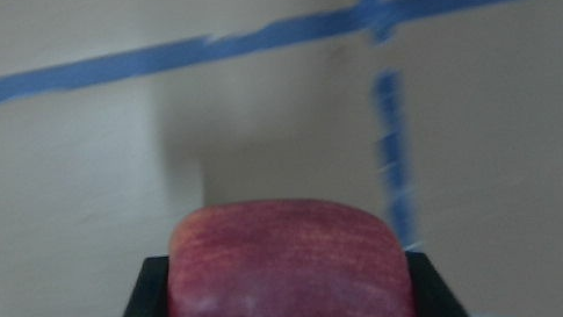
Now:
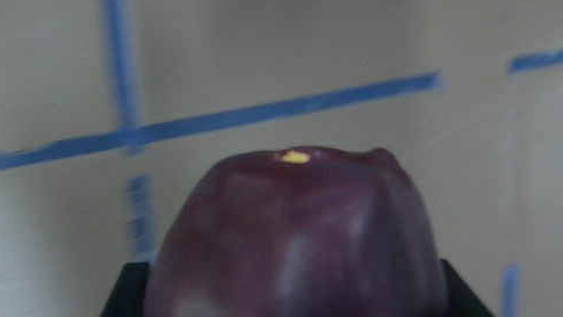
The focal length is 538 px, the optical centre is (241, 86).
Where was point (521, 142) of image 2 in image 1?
out of view
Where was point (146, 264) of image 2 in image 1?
on the gripper
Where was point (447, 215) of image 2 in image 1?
out of view
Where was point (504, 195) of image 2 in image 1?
out of view
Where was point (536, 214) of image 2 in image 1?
out of view
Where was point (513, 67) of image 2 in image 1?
out of view
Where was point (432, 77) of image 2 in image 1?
out of view
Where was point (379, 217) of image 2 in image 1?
moved
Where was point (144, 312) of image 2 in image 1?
on the gripper
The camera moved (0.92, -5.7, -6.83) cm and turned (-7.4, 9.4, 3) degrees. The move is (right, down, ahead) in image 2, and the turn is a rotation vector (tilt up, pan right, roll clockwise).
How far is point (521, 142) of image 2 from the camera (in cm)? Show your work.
Match in image 1: out of view, so can't triangulate
Depth by eye ≈ 34.9 cm
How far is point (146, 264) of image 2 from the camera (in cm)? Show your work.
Match in image 1: it moves with the camera, so can't triangulate
Depth by eye ≈ 15.4 cm
